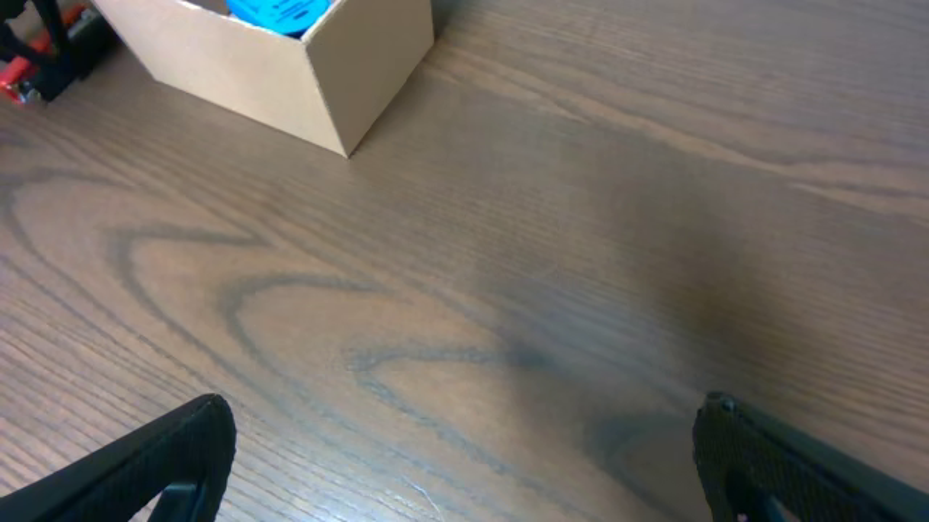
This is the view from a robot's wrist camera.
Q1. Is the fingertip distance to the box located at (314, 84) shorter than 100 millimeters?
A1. no

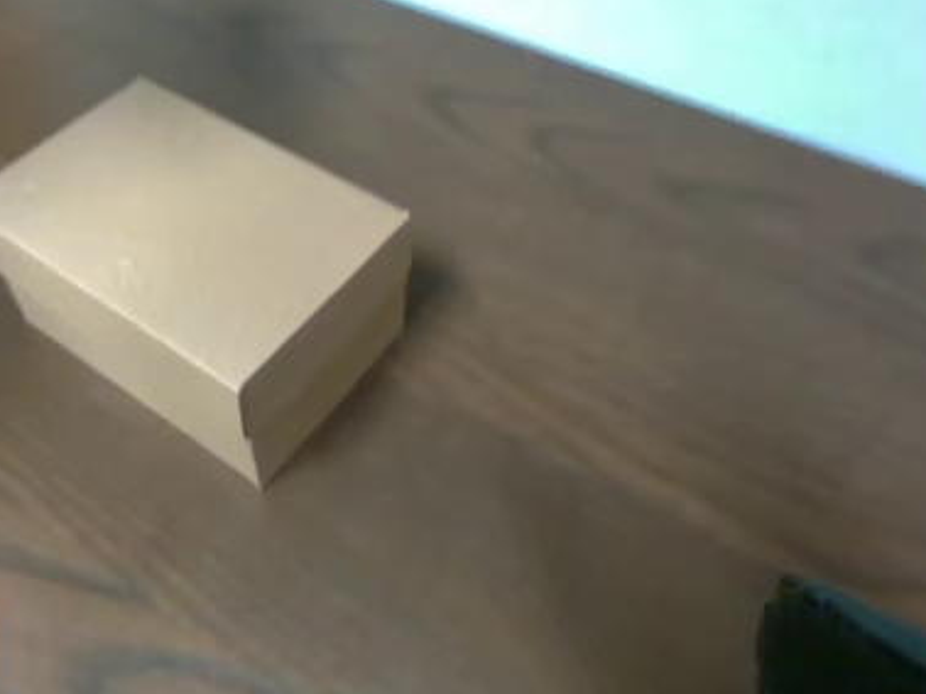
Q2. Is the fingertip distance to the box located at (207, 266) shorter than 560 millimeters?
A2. yes

